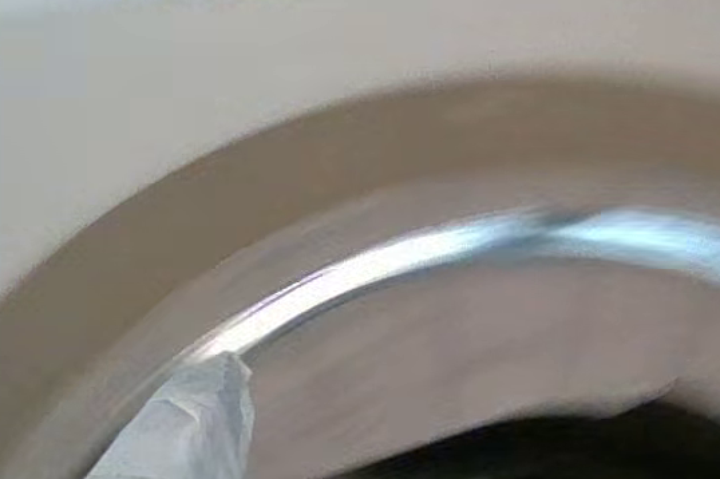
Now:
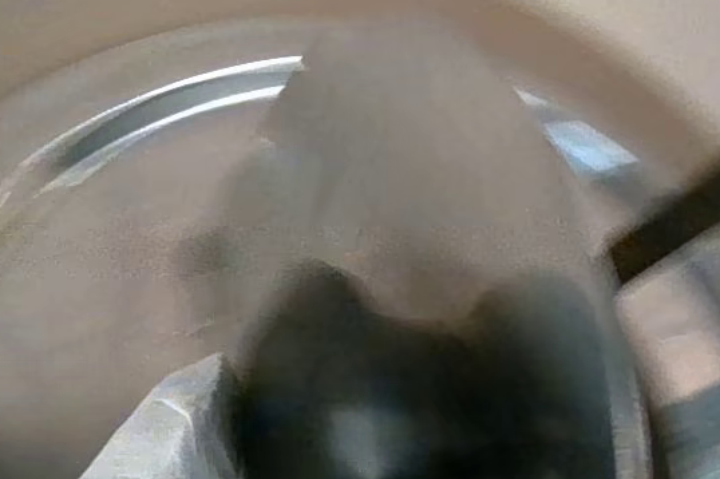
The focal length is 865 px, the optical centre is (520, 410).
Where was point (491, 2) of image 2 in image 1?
[541, 74]
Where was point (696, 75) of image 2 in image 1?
out of view
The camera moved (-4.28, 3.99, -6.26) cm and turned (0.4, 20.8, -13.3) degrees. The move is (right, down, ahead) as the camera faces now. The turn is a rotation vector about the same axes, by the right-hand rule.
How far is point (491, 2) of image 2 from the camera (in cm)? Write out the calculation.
Match in image 1: (541, 74)
Lens distortion: small
Without the rotation = (541, 74) rotated by (-0.4, -20.8, 13.3) degrees = (301, 44)
Disparity in x = 301 - 491 = -190 px
Pixels from centre = 301 - 520 = -219 px
Depth = (focal length * move right - pixels from centre * move ahead) / disparity = (865 * (-4.28) - (-219) * (-6.26)) / (-190) = (-3702.2 - 1370.94) / (-190) = -5073.14 / (-190) = 26.7 cm
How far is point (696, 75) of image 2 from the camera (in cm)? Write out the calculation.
Match in image 1: out of view, so can't triangulate
Estimated depth ≈ 29.4 cm
